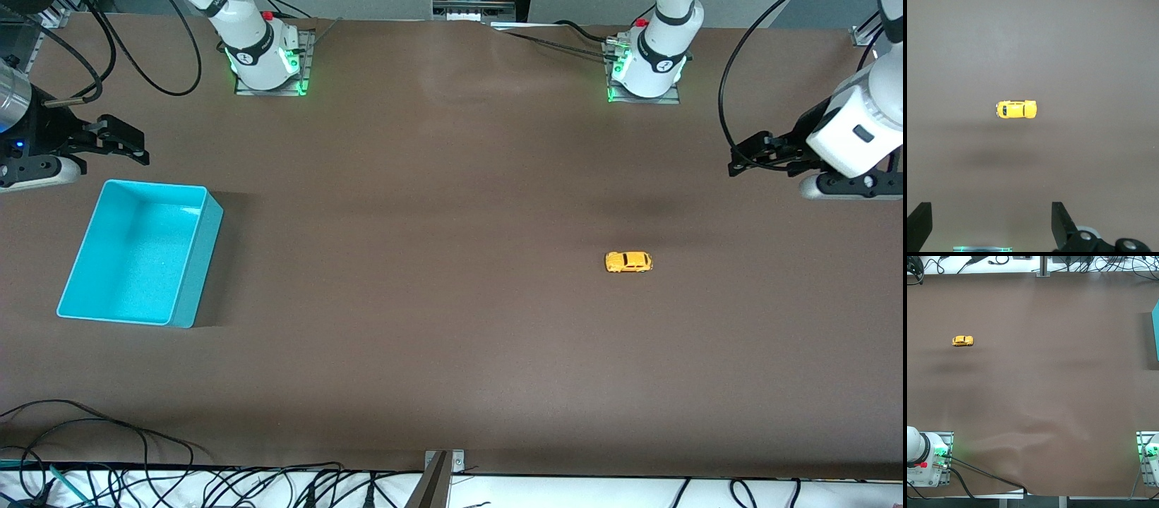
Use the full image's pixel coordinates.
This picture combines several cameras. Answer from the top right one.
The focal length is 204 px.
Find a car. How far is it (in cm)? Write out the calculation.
Pixel: (1015, 109)
Edge pixels: (995, 109), (1036, 109)
Size in the image = 1036 - 995 = 41 px
True size ~ 10.8 cm
Depth = focal length * true size / size in the image = 204 * 10.8 / 41 = 53.7 cm
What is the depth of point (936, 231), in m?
0.64
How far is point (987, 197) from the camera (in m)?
0.62
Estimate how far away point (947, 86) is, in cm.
53.7
